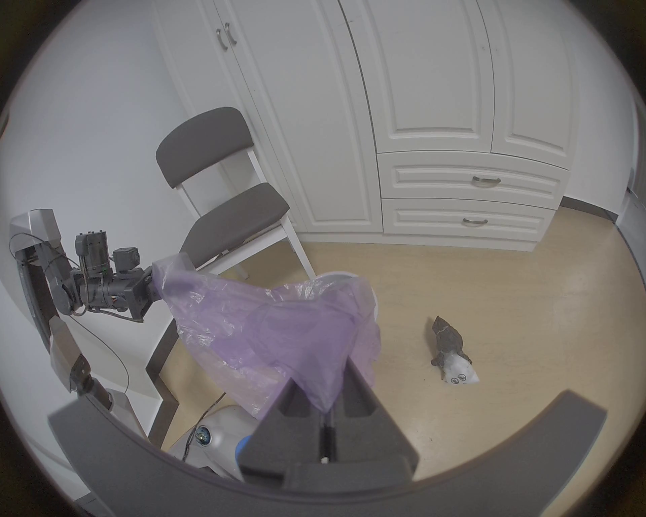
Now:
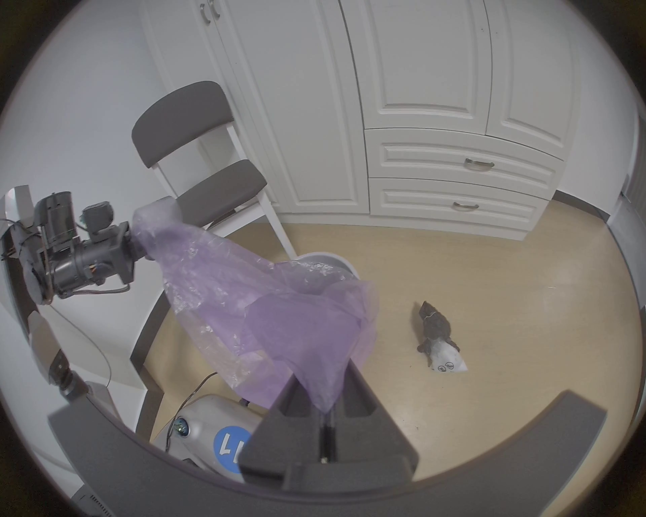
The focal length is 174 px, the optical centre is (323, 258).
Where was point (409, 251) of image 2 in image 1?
[422, 267]
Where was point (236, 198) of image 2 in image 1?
[259, 222]
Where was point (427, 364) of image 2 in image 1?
[440, 377]
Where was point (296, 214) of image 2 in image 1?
[312, 233]
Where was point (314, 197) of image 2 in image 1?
[329, 217]
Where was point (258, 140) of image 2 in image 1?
[277, 164]
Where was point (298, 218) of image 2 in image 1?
[315, 237]
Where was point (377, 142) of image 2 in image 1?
[388, 165]
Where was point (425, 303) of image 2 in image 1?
[438, 318]
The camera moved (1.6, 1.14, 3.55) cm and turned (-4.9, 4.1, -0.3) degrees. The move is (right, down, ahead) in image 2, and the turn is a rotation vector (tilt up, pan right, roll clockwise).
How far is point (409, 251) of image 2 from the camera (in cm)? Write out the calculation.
In image 1: (422, 267)
Lens distortion: too large to triangulate
Estimated depth ≈ 68.3 cm
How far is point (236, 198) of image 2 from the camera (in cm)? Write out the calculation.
In image 1: (259, 222)
Lens distortion: too large to triangulate
Estimated depth ≈ 36.9 cm
